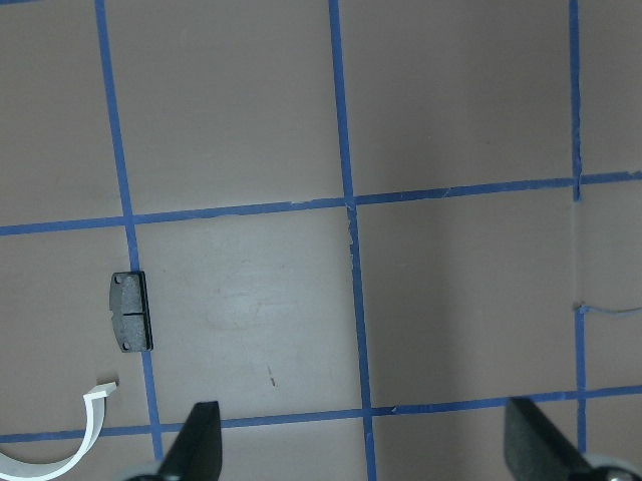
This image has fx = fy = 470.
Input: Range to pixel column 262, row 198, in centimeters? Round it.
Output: 50 cm.
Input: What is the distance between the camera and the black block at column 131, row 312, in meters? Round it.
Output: 0.51 m.
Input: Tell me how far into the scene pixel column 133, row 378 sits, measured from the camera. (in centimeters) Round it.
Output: 53 cm.
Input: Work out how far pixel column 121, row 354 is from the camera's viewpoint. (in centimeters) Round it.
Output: 53 cm.
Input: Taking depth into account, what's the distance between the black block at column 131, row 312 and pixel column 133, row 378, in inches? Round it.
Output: 3 in.
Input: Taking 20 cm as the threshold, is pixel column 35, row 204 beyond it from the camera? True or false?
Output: True.
